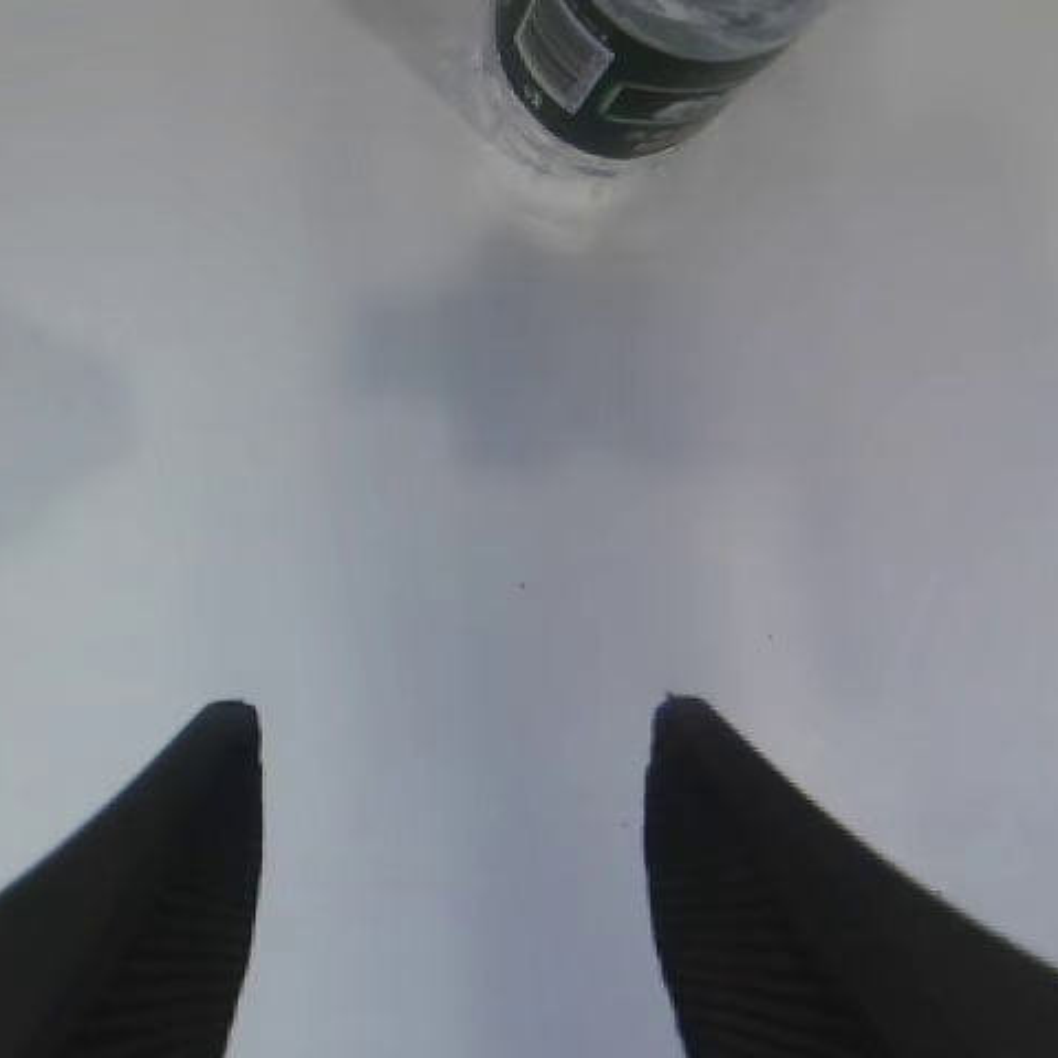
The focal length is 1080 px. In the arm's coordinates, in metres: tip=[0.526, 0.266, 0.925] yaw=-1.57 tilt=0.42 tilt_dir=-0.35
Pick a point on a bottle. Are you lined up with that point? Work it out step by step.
Bottle: at (624, 78)
Spot straight below the gripper: (356, 634)
Gap right in the picture ≈ 0.048 m
Gap up in the picture ≈ 0.117 m
Picture right, in the arm's axes = (cos(yaw), sin(yaw)) = (cos(-1.57), sin(-1.57)) = (0.001, -1.000)
Picture up, in the arm's axes = (-sin(yaw), cos(yaw)) = (1.000, 0.001)
Move = gap right × picture right + gap up × picture up = 0.048 × (0.001, -1.000) + 0.117 × (1.000, 0.001) = (0.117, -0.048) m
New position = tip + move = (0.526, 0.266) + (0.117, -0.048) = (0.643, 0.218) m
Length of the move = √(0.117² + (-0.048)²) = 0.126 m
Lined up (within 0.02 m)? 0.126 ≥ 0.02, so no
